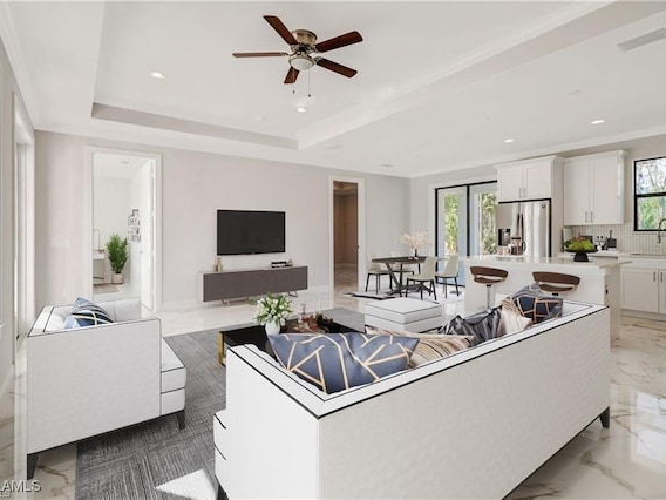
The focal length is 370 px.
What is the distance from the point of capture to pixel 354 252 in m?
12.5

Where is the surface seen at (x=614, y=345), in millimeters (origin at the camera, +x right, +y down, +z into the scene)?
(2964, 1004, 3851)

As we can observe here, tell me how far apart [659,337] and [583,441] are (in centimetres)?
303

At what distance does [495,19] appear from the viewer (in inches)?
110

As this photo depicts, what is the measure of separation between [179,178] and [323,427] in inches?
222

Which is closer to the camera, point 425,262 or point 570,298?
point 570,298

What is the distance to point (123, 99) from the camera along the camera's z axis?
14.3 feet

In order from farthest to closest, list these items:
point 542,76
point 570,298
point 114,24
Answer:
point 570,298
point 542,76
point 114,24

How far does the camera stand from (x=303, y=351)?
1.24 m

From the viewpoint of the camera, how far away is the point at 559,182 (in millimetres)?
6045

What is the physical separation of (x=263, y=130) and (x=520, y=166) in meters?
4.40

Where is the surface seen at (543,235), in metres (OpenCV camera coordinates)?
(3.45, -0.24, 6.00)

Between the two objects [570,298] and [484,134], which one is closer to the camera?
[570,298]

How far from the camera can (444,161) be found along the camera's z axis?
7371 mm

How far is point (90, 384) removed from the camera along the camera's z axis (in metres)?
1.90

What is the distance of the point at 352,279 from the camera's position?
9.36m

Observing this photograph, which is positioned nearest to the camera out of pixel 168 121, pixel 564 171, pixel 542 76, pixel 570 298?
pixel 542 76

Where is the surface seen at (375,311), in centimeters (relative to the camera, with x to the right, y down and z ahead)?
(43, 62, 368)

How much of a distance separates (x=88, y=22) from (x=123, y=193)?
752 cm

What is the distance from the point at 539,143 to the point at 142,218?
22.7 feet

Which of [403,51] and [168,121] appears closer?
[403,51]

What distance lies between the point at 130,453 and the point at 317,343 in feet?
4.97

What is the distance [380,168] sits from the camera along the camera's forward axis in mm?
7871
